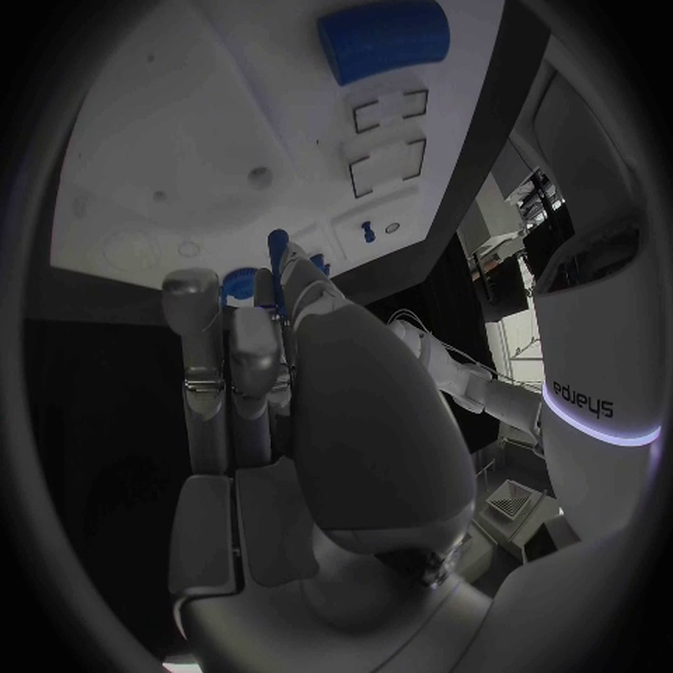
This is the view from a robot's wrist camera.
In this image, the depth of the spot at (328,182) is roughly 15.3 centimeters.
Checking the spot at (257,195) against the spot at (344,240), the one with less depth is the spot at (257,195).
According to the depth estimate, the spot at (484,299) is 127.1 centimeters from the camera.
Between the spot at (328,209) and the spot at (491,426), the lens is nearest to the spot at (328,209).
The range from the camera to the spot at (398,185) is 17.7 centimeters.
